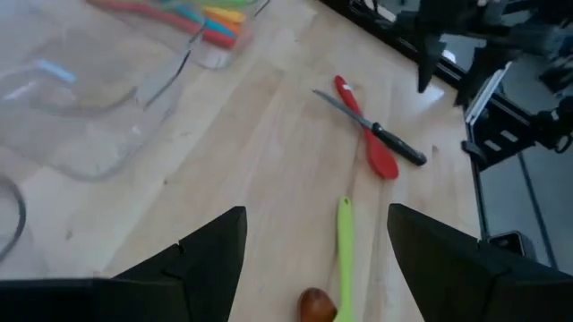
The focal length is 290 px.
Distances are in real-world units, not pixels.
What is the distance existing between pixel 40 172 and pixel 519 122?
88.4cm

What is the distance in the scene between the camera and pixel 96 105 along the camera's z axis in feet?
0.96

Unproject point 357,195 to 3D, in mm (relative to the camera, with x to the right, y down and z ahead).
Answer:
(89, 40, 373)

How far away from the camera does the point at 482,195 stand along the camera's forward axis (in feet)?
1.60

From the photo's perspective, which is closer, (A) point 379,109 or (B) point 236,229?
(B) point 236,229

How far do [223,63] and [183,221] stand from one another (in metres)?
0.23

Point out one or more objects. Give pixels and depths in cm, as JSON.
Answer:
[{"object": "green utensil", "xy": [345, 246], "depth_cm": 31.0}]

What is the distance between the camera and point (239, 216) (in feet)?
0.31

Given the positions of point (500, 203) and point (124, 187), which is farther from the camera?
point (500, 203)

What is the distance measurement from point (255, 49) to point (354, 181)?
251mm

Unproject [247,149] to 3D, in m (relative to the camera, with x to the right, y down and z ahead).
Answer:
(-0.048, -0.017, 0.340)

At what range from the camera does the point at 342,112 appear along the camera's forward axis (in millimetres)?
451

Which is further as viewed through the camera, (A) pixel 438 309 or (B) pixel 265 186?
(B) pixel 265 186

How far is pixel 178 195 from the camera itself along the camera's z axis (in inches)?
10.96

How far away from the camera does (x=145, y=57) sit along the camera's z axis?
0.35 metres

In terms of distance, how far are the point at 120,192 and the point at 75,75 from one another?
14.5cm

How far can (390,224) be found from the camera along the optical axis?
0.344ft

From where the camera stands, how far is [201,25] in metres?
0.41
